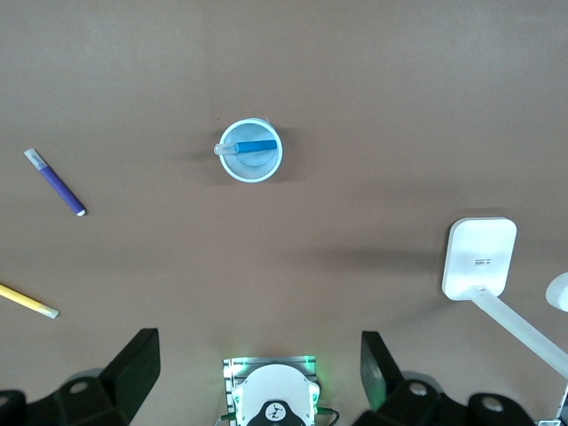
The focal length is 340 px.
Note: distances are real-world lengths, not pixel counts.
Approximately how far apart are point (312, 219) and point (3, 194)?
1.796ft

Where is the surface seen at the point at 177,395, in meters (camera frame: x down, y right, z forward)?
(0.399, -0.238, 0.750)

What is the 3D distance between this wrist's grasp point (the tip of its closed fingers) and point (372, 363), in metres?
0.057

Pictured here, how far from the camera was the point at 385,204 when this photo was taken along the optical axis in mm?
623

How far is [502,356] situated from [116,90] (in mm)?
924

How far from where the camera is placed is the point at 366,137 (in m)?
0.583

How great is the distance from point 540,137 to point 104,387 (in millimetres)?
721

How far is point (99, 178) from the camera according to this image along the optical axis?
0.593 m

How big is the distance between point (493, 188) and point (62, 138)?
0.758m

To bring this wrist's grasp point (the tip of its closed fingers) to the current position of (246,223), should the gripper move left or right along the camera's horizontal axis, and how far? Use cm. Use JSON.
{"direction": "left", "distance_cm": 6.2}

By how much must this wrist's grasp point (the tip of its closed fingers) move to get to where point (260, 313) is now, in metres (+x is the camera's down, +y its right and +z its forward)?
(0.140, -0.041, 0.525)

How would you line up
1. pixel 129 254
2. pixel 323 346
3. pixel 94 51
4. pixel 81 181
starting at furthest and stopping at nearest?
1. pixel 323 346
2. pixel 129 254
3. pixel 81 181
4. pixel 94 51

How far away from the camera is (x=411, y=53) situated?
21.40 inches

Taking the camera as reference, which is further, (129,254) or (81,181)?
(129,254)

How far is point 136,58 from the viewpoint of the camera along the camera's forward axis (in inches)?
21.04

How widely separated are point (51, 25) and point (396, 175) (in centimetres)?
59.8

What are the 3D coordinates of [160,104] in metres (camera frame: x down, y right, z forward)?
(-0.180, -0.205, 0.557)

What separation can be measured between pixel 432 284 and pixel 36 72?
78.8 cm

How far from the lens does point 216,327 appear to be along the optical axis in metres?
0.696

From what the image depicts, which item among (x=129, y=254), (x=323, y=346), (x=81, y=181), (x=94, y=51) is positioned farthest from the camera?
(x=323, y=346)

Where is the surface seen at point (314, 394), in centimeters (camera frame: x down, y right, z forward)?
(39.2, 6.2, 74.3)

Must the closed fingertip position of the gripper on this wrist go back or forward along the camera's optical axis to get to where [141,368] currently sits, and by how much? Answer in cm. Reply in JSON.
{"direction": "back", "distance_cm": 3.3}

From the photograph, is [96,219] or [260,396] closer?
[96,219]

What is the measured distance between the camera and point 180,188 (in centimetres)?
60.3

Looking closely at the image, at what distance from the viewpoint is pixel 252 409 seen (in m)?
0.643

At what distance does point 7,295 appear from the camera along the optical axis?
0.647m

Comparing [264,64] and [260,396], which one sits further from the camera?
[260,396]
